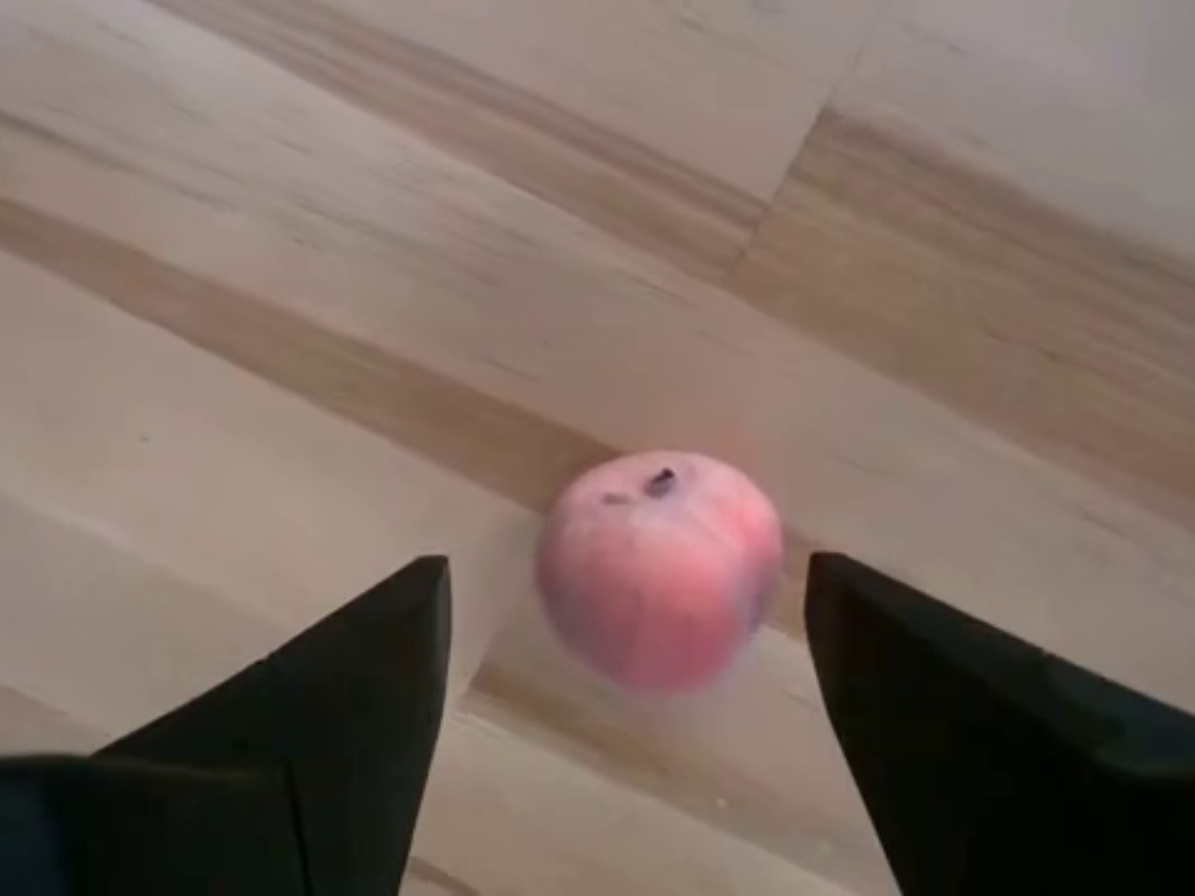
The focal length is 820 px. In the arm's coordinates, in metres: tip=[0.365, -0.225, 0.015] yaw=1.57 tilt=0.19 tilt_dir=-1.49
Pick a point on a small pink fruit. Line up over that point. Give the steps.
Small pink fruit: pixel (660, 533)
Going straight down, the gripper lands at: (640, 587)
Offset right in the image ≈ 0.003 m
Offset up in the image ≈ 0.009 m
Image right, in the arm's axes = (cos(yaw), sin(yaw)) = (cos(1.57), sin(1.57)) = (0.001, 1.000)
Image up, in the arm's axes = (-sin(yaw), cos(yaw)) = (-1.000, 0.001)
Move = offset right × image right + offset up × image up = 0.003 × (0.001, 1.000) + 0.009 × (-1.000, 0.001) = (-0.009, 0.003) m
Goal = tip + move = (0.365, -0.225) + (-0.009, 0.003) = (0.356, -0.222) m
Length of the move = √((-0.009)² + 0.003²) = 0.009 m
Lined up already (within 0.02 m)? 0.009 < 0.02, so yes
